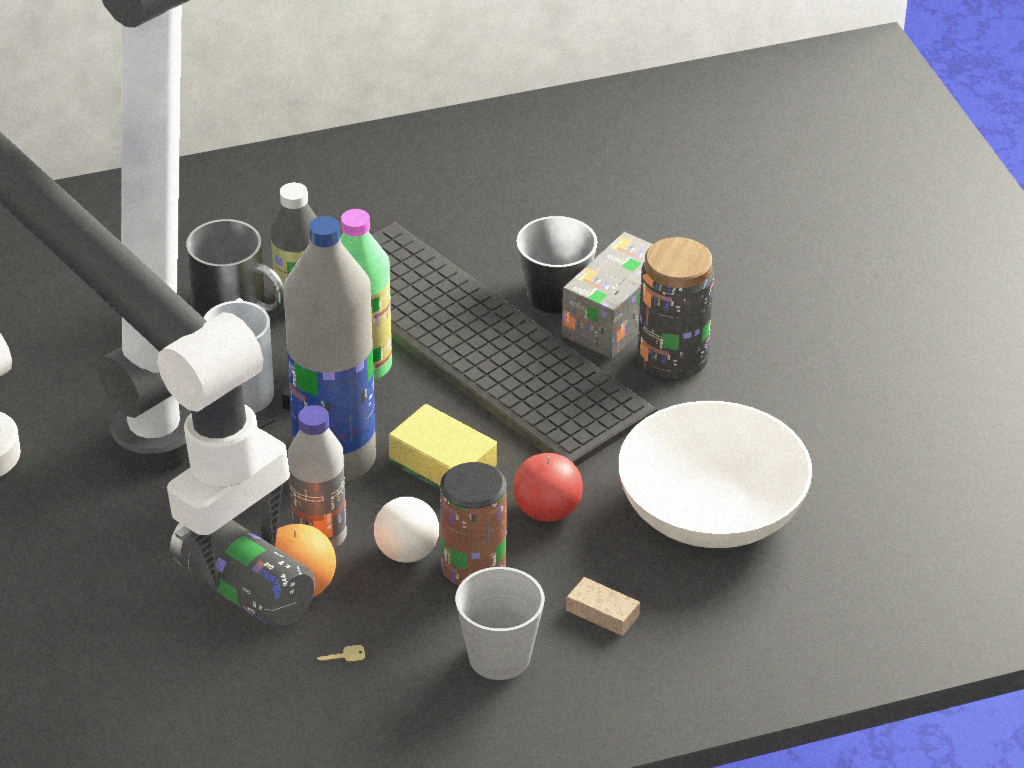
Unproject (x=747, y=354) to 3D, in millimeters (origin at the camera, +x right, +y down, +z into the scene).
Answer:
(261, -33, 3189)

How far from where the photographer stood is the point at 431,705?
279.8 centimetres

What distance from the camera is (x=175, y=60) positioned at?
105.34 inches

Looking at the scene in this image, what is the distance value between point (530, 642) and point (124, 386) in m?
0.52

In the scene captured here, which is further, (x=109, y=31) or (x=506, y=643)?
(x=109, y=31)

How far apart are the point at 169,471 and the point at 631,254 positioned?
0.57m

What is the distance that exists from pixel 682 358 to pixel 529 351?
6.68 inches

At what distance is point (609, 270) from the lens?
3185 millimetres

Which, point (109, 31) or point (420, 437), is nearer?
point (420, 437)

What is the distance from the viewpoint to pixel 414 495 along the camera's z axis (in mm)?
3017

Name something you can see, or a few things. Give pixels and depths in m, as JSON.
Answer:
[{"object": "cup", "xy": [499, 620], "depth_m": 2.854}, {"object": "keyboard", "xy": [503, 355], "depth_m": 3.159}]

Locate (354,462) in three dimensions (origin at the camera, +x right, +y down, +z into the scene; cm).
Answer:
(-16.5, 8.2, 302.0)

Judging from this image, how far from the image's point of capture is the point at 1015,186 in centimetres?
342.0

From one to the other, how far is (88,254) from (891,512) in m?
0.91

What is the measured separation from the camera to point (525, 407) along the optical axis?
3096mm

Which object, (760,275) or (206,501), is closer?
(206,501)

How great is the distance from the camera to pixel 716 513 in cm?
299.5

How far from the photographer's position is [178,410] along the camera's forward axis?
3.04 metres
